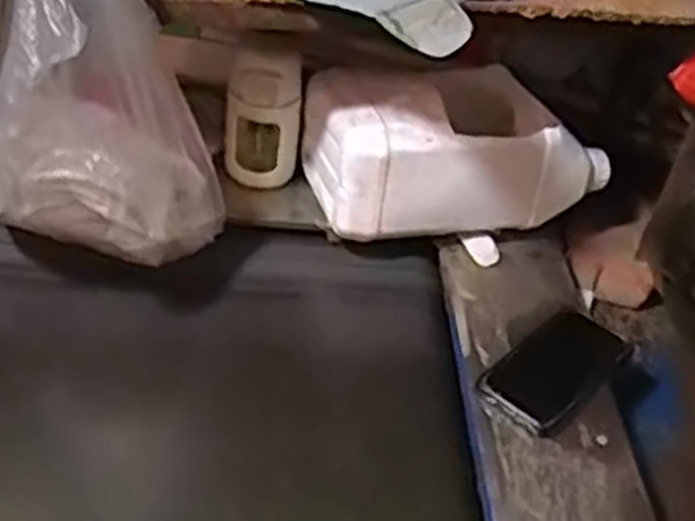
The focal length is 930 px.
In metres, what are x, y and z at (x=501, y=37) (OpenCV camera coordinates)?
(0.170, -0.246, 1.028)

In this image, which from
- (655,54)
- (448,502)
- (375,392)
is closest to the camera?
(448,502)

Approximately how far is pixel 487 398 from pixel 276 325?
19.9 cm

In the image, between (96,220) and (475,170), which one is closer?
(96,220)

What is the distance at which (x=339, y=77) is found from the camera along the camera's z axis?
99.7 cm

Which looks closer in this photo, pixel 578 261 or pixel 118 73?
pixel 118 73

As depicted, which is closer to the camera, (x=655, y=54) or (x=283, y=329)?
(x=283, y=329)

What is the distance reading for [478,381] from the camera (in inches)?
32.03

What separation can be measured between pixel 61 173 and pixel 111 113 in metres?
0.075

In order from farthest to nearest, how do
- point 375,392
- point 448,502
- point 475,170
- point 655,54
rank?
point 655,54 → point 475,170 → point 375,392 → point 448,502

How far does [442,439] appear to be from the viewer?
766mm

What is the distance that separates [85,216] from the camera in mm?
786

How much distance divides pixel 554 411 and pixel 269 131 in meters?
0.411

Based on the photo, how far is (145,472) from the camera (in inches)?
31.03

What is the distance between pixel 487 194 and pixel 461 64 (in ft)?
0.601

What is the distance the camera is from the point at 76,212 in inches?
30.84

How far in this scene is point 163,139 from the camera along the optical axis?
795 mm

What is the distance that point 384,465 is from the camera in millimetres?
759

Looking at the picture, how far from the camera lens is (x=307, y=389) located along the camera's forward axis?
0.810 metres

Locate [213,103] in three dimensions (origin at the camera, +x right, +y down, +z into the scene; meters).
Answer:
(-0.157, -0.184, 1.090)

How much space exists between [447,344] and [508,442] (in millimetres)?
122

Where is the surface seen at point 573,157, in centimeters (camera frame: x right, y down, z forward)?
(22.5, -10.3, 92.7)

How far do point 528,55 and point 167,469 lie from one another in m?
0.615
